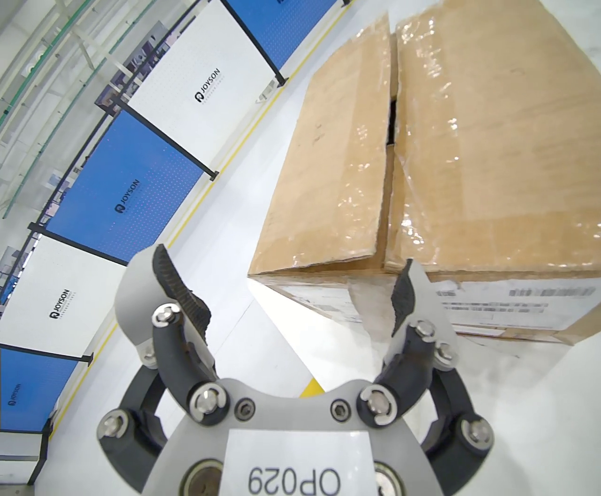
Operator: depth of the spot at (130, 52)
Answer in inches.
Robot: About 210.4 inches from the camera.
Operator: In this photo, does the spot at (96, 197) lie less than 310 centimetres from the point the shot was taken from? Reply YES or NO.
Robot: YES
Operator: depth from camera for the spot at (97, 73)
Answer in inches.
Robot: Approximately 199.6 inches.
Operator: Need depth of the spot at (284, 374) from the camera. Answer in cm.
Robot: The depth is 101.3 centimetres.
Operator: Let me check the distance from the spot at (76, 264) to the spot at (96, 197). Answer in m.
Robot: 0.791 metres
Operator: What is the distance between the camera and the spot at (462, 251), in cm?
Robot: Its depth is about 11.3 centimetres.
